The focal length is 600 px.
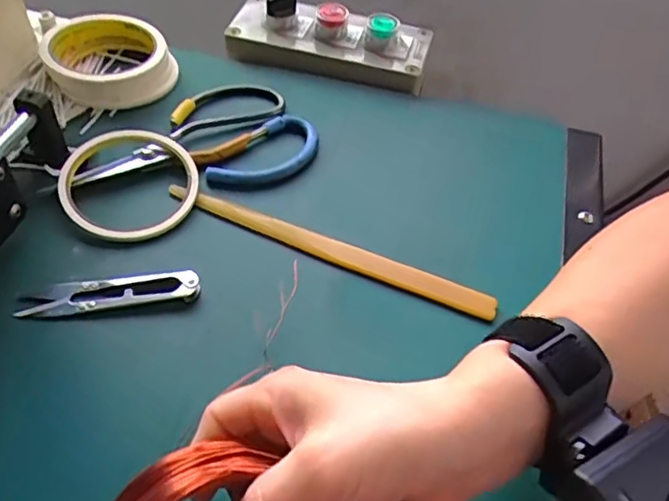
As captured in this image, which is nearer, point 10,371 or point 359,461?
point 359,461

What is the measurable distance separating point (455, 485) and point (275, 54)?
1.279 ft

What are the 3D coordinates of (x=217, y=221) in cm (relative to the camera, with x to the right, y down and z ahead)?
(-7.8, -1.9, 40.3)

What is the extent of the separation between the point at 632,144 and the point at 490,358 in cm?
116.9

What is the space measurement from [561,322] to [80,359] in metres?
0.260

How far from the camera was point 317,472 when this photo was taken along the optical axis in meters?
0.216

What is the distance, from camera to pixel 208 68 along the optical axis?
51.4 cm

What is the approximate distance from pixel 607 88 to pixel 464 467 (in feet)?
3.270

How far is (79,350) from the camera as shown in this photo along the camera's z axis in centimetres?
34.4

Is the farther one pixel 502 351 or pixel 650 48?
pixel 650 48

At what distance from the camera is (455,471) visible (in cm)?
22.7

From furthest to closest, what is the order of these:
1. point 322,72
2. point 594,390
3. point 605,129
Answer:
point 605,129 > point 322,72 > point 594,390

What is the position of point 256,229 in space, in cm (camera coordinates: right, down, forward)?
(-5.2, -1.4, 39.8)

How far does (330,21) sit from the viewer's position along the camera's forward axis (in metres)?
0.503

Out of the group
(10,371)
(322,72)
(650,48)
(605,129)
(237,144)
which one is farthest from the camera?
(605,129)

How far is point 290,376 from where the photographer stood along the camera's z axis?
253mm

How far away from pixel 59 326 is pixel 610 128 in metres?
1.142

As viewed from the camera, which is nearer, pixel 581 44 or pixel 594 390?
pixel 594 390

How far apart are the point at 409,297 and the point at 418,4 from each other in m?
0.878

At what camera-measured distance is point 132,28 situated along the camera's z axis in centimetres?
49.7

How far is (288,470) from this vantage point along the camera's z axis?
0.723ft

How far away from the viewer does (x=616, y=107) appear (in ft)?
3.645

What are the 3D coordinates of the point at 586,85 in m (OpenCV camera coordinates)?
(0.449, -0.295, 1.069)
